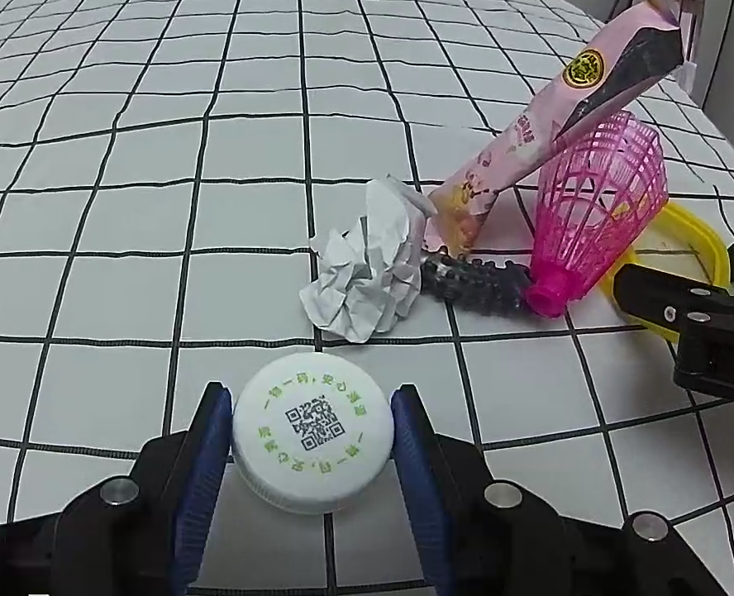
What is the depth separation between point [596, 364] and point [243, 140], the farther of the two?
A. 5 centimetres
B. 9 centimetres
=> A. 5 centimetres
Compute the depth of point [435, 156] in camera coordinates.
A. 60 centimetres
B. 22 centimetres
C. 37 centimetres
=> B. 22 centimetres
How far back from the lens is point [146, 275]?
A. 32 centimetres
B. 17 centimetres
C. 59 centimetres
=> B. 17 centimetres
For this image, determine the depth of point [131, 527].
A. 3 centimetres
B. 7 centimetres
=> B. 7 centimetres
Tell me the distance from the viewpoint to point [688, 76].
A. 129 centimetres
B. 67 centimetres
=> A. 129 centimetres
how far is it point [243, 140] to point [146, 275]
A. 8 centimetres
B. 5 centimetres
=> A. 8 centimetres
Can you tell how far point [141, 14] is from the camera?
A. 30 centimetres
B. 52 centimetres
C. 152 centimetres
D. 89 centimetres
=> A. 30 centimetres
